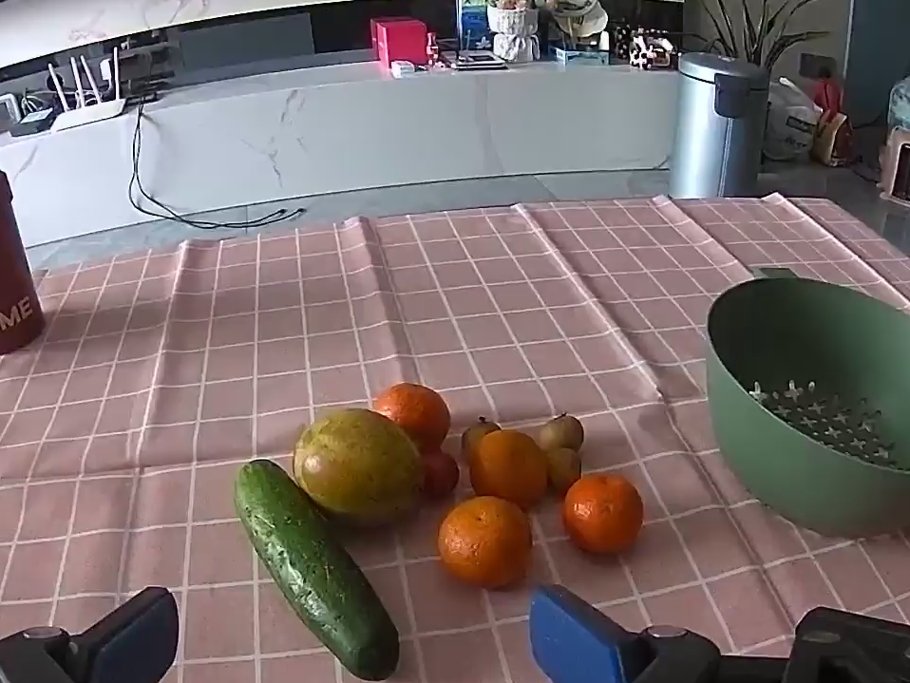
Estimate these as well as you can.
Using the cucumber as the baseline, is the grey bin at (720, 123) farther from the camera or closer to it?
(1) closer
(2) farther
(2)
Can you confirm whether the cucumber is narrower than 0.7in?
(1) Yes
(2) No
(2)
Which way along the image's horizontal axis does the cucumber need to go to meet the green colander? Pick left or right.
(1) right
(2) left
(1)
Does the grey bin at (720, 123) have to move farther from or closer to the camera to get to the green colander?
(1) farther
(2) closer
(2)
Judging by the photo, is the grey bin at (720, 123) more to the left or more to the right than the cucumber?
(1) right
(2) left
(1)
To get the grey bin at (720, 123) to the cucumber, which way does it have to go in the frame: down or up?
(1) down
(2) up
(1)
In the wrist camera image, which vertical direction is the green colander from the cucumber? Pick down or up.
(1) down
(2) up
(2)
